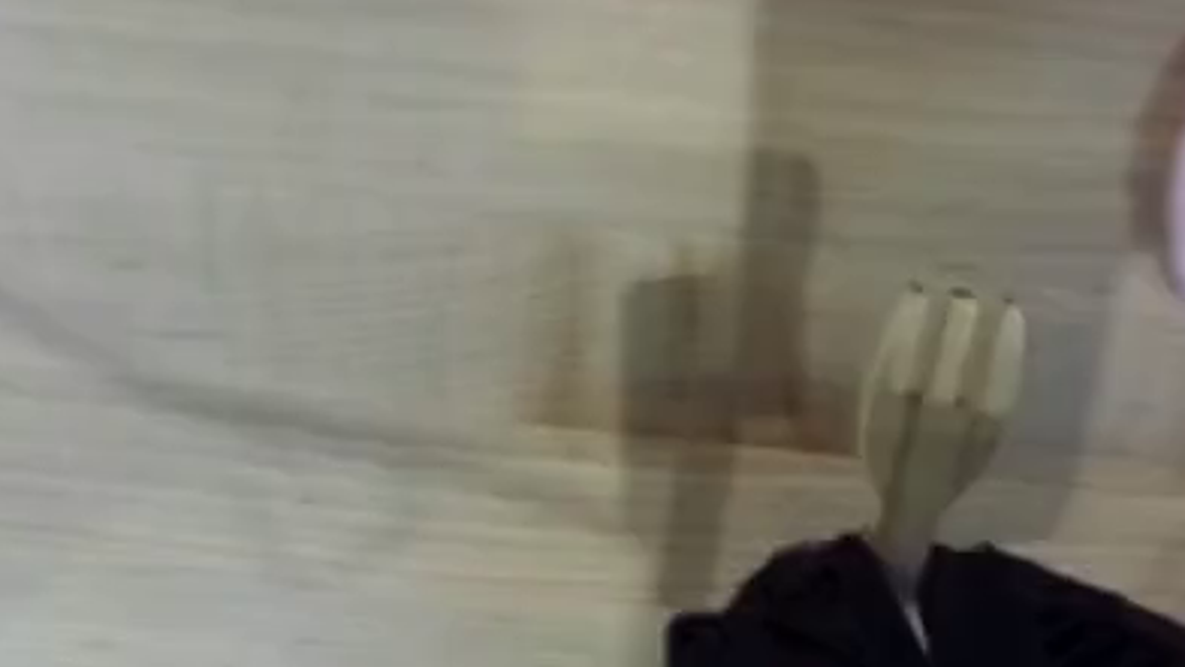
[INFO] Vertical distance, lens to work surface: 23 cm
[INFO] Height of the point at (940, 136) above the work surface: 0 cm
